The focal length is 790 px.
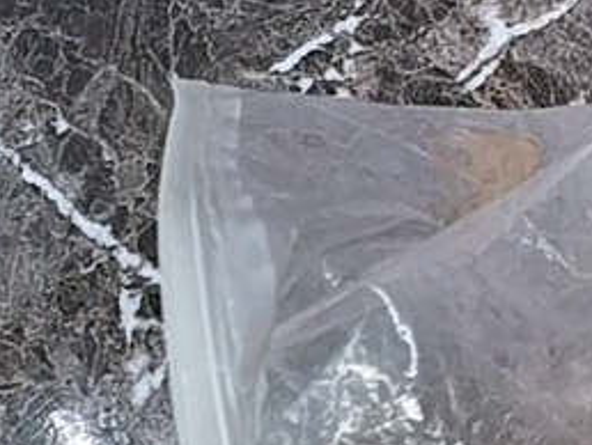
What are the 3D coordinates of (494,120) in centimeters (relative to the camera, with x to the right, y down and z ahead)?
(6.6, -3.3, 25.3)

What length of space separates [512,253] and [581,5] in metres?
0.10

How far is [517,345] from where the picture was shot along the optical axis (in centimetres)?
20.8

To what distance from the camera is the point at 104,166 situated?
30.3cm

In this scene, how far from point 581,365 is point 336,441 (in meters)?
0.07

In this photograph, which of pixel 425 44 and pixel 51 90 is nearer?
pixel 425 44

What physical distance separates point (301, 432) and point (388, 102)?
0.394ft

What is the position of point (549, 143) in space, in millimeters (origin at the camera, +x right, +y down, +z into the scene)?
(80, -25, 240)

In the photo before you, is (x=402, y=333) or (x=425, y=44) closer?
(x=402, y=333)

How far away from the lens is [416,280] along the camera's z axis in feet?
0.72

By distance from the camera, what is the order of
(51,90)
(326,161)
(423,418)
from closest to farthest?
(423,418), (326,161), (51,90)

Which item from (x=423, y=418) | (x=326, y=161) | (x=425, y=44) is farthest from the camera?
(x=425, y=44)

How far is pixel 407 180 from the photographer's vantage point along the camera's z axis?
0.24 m

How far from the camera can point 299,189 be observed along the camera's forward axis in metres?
0.25

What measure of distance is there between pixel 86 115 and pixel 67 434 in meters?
0.13

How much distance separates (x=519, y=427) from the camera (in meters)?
0.20

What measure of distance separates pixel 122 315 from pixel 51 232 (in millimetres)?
52

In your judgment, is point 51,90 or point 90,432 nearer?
point 90,432

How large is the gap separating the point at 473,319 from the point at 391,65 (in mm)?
106

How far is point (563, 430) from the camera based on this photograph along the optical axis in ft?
0.65

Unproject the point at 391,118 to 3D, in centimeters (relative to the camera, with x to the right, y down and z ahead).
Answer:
(3.2, -3.5, 26.4)

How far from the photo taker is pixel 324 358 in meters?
0.21

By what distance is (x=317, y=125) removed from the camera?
26.8 centimetres
